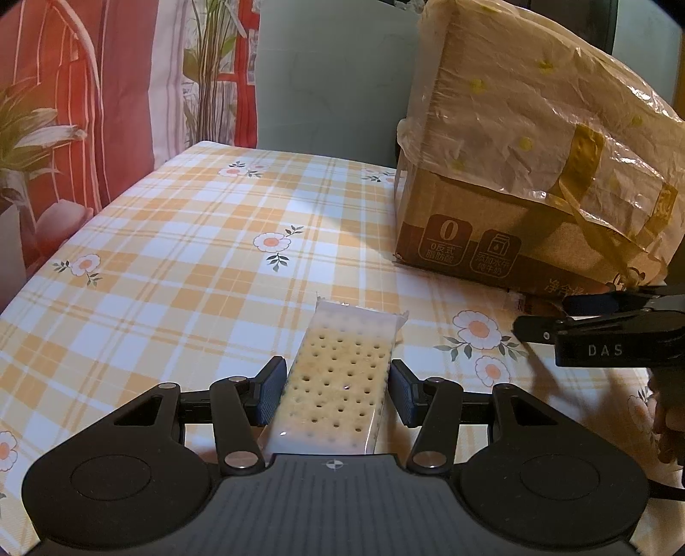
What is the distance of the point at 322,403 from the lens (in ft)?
0.42

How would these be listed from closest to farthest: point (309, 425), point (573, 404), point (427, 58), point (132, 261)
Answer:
point (309, 425), point (573, 404), point (427, 58), point (132, 261)

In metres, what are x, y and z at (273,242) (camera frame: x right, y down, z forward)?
(-0.051, -0.039, 0.258)

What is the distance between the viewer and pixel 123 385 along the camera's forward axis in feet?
0.46

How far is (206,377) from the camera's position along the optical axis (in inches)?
6.18

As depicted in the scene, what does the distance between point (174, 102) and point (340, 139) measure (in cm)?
98.3

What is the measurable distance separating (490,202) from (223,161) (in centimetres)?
34.7

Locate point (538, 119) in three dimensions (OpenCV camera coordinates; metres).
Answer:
(0.133, -0.112, 0.157)

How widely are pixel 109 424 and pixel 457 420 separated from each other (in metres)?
0.09

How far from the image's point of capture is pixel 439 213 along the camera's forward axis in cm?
22.0

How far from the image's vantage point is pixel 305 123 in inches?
43.90

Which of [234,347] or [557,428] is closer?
[557,428]

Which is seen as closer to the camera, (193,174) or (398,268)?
(398,268)

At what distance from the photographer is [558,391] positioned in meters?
0.17

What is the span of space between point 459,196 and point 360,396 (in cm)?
15.6

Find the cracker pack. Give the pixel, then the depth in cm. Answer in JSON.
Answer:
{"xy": [338, 393], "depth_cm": 13.3}

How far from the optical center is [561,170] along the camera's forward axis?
6.79 inches

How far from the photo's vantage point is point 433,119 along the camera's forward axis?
0.589 ft
